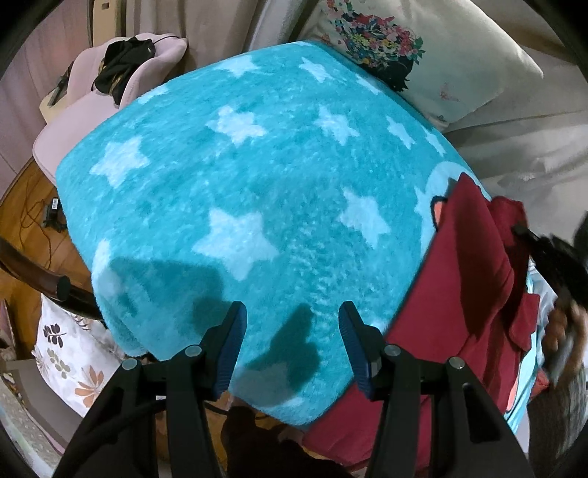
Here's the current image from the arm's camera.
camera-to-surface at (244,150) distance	176 mm.
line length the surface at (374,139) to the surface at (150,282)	272 mm.
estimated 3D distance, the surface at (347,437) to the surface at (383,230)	188 mm.
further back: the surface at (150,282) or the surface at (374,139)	The surface at (374,139).
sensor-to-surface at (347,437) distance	128 mm.
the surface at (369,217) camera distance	200 mm.
